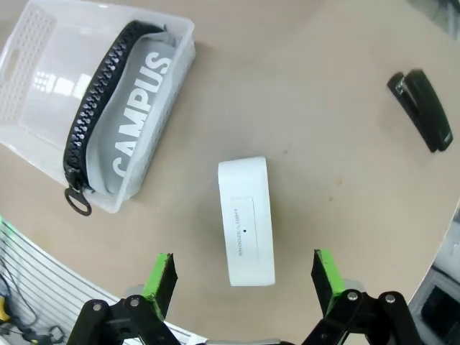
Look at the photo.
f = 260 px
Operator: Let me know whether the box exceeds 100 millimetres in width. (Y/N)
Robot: N
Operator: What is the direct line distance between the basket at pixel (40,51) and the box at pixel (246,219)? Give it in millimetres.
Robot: 414 millimetres
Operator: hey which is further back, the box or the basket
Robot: the basket
